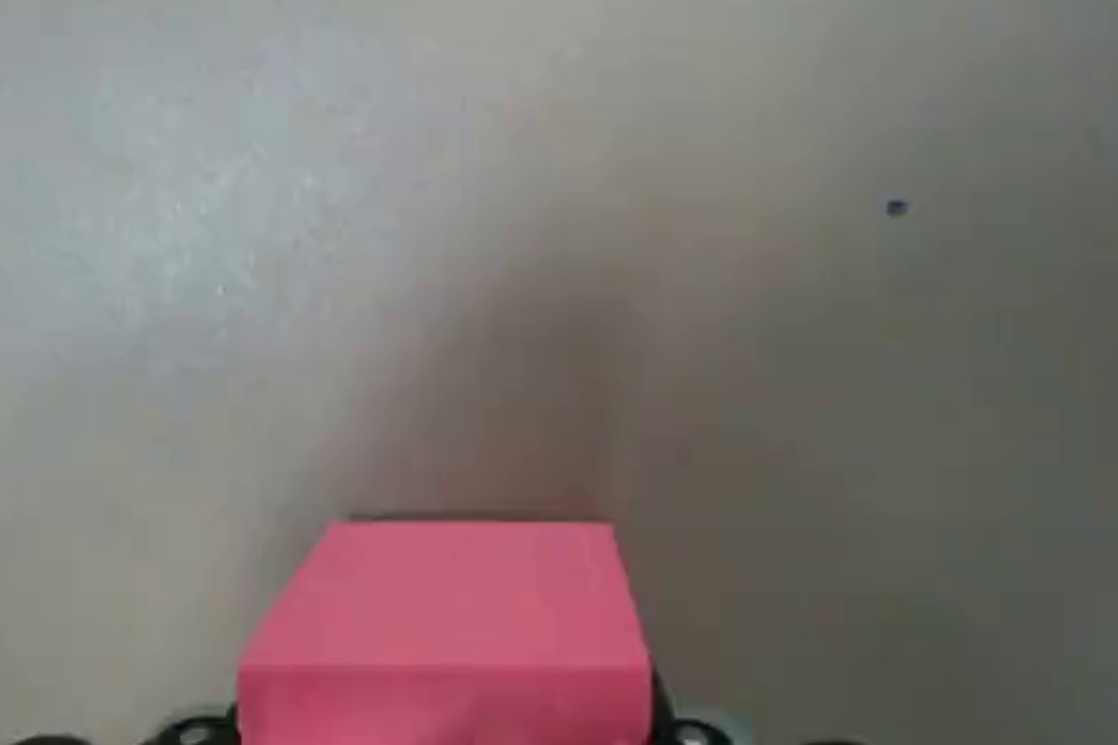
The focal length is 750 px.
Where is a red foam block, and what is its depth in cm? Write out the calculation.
Location: (447, 676)
Edges: (238, 696), (648, 696)
Size in pixels = 648 - 238 = 410 px
Physical size ~ 5.7 cm
Distance from the camera = focal length * physical size / size in pixels = 750 * 5.7 / 410 = 10.4 cm
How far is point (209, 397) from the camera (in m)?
0.170
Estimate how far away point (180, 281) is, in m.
0.165
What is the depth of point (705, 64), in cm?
14.7
